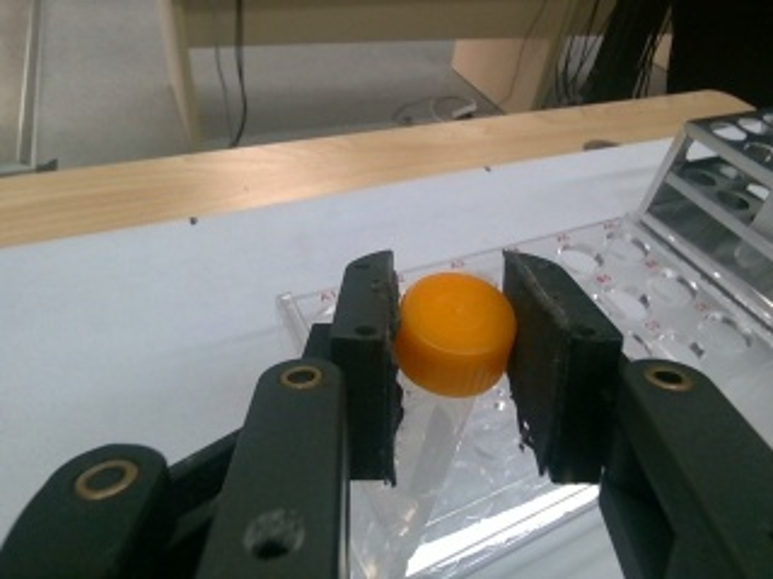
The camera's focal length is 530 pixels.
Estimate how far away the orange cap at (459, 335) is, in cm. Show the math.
Real span ≈ 1.8 cm
Edges: (402, 321), (507, 348)
Span in pixels = √((507 - 402)² + (348 - 321)²) = 108 px
Depth = focal length × real span / span in pixels = 530 × 1.8 / 108 = 8.8 cm
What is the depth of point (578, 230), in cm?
20.8
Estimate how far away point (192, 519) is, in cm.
6.2
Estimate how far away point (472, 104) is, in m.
2.06
